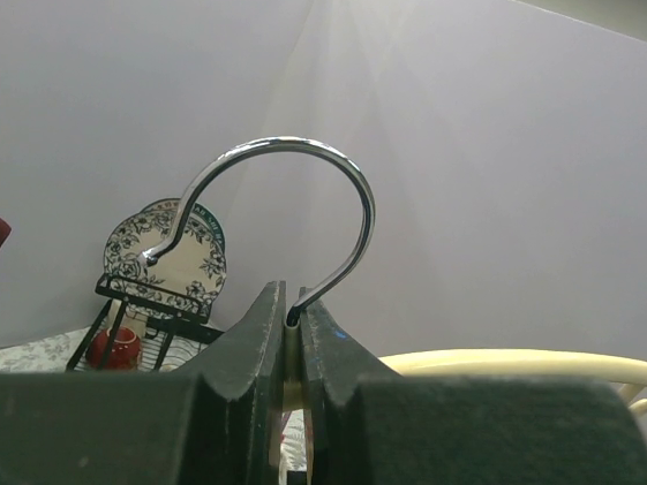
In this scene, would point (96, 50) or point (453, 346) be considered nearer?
point (96, 50)

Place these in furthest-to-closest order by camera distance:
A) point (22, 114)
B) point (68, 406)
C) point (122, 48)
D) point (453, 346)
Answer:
point (453, 346) → point (122, 48) → point (22, 114) → point (68, 406)

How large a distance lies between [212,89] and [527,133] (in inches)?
24.66

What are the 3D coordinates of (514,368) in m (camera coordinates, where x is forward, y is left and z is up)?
(0.154, -0.064, -0.042)

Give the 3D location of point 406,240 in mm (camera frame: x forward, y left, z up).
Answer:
(938, -169, 5)

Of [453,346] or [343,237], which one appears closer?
[453,346]

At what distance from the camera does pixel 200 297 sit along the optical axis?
0.823m

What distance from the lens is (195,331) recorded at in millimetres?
1117

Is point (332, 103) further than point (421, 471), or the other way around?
point (332, 103)

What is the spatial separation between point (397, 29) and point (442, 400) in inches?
38.87

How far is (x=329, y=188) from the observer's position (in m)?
1.031

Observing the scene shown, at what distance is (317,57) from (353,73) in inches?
4.21

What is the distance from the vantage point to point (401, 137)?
3.020 feet

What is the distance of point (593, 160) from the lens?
0.752 meters

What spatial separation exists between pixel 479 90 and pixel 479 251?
0.295 metres

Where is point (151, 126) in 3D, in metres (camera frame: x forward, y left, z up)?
(0.891, 0.347, 0.235)

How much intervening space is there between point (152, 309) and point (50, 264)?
27.5cm

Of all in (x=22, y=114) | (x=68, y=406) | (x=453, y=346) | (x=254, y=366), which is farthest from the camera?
(x=453, y=346)

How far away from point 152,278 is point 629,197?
0.808 m

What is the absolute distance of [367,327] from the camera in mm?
1012

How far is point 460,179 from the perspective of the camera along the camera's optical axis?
2.838 feet

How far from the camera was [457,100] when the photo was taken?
85.4 cm

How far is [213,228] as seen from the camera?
930mm
